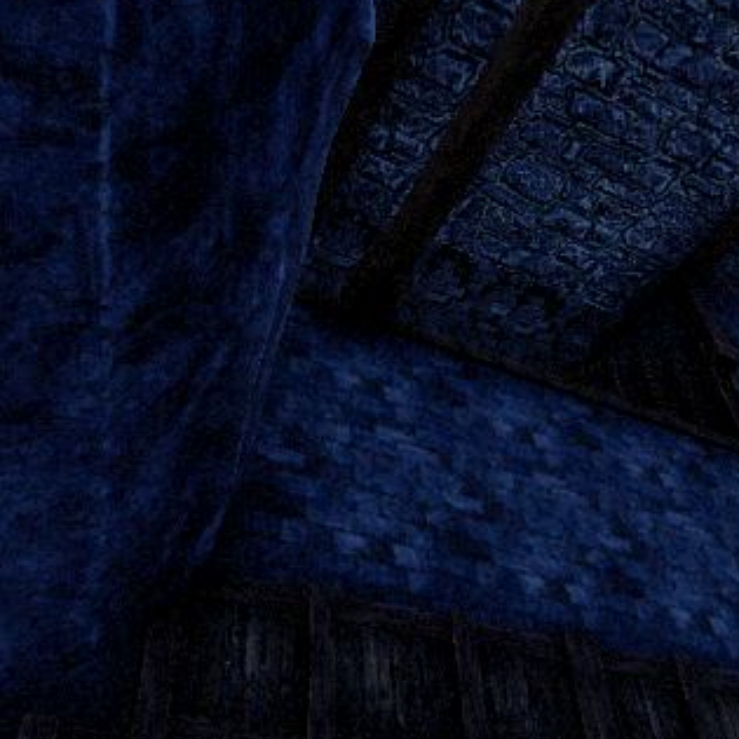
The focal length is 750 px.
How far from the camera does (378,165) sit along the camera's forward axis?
30.5 feet

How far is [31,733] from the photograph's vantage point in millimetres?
3417

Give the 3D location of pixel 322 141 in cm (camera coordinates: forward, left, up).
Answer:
(375, 23, 110)

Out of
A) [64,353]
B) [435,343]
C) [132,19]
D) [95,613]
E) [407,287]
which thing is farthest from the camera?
[435,343]

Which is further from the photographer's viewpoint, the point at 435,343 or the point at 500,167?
the point at 500,167

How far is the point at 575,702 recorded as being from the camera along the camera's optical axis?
4905mm

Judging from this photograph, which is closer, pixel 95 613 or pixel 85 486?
pixel 85 486

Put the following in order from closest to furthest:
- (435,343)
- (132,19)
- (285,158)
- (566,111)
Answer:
(132,19) → (285,158) → (435,343) → (566,111)

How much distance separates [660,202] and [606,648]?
253 inches

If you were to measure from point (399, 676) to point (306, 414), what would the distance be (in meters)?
2.01

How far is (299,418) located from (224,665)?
6.42 ft

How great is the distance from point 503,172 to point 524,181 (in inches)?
12.3

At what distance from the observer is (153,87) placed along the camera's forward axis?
2549 mm

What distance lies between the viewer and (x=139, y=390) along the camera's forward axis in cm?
313

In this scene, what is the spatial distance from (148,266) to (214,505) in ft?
5.37

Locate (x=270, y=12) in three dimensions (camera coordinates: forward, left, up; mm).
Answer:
(2872, 365, 1307)

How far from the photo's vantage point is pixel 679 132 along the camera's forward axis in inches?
359

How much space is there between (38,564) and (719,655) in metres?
5.27

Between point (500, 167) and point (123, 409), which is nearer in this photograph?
point (123, 409)

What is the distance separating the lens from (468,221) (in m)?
9.92

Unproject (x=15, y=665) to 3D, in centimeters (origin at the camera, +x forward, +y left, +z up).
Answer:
(345, 166, -139)

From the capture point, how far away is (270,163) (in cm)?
323

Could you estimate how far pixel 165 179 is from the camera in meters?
2.76
